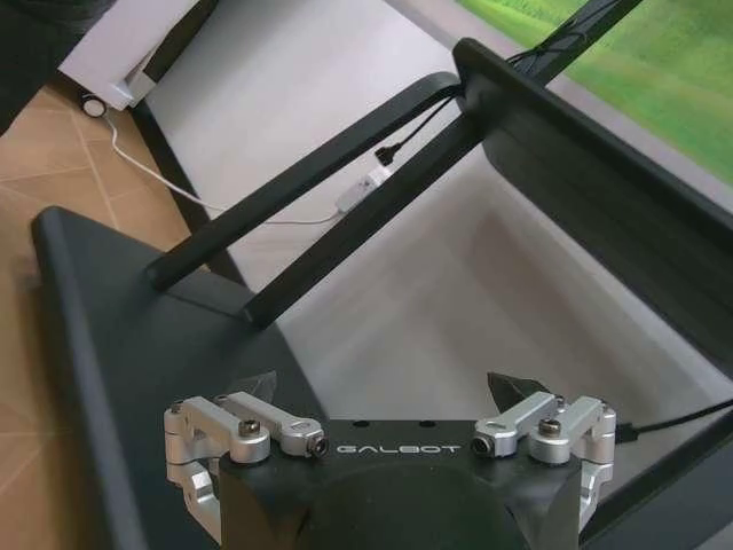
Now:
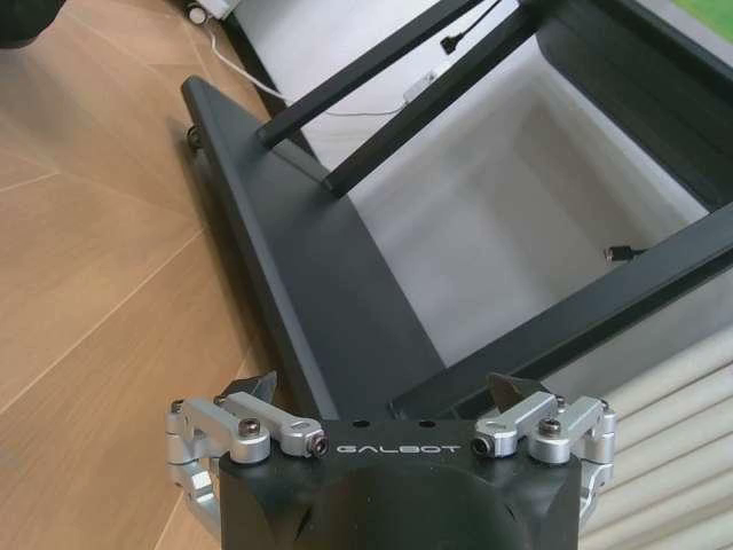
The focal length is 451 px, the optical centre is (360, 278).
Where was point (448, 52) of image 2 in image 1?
[385, 163]
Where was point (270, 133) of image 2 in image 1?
[167, 272]
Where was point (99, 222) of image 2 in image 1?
out of view
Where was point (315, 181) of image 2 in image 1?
[228, 316]
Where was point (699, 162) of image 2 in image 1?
[702, 313]
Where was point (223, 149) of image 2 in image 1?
[81, 317]
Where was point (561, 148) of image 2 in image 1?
[522, 269]
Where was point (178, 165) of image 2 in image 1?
[18, 334]
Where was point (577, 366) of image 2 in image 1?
out of view
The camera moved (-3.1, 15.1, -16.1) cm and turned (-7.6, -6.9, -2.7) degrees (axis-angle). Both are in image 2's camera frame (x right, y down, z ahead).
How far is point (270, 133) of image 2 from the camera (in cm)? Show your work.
Match in image 1: (167, 272)
Lens distortion: small
Without the rotation = (167, 272) rotated by (7.6, 6.9, 2.7) degrees = (228, 206)
Disparity in y = 206 - 133 = 73 px
Pixels from centre = 206 - 278 = -72 px
Depth = (focal length × move down - pixels from centre × move ahead) / disparity = (451 × 15.1 - (-72) × (-16.1)) / 73 = (6810.1 - 1159.2) / 73 = 5650.9 / 73 = 77.4 cm
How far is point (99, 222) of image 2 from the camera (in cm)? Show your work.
Match in image 1: out of view, so can't triangulate
Depth by eye ≈ 47.9 cm
